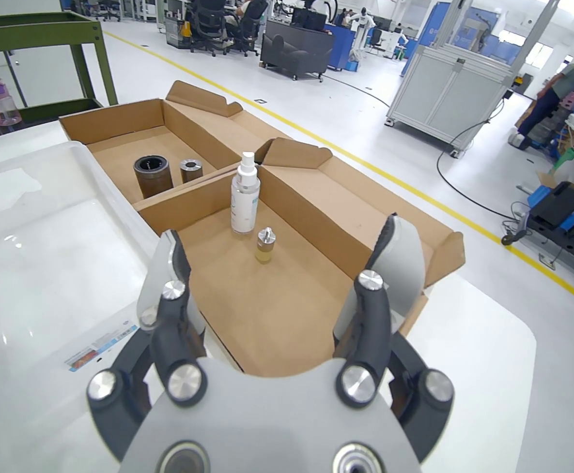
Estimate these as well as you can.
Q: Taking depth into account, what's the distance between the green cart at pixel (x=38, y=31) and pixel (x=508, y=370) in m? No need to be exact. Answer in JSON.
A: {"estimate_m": 1.22}
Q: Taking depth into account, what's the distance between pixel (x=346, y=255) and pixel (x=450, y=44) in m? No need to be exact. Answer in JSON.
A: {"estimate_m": 3.15}
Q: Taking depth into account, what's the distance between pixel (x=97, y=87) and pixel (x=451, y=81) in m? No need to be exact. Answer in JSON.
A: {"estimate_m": 3.55}
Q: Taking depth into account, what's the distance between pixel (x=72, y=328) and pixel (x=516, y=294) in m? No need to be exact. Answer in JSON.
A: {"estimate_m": 1.90}
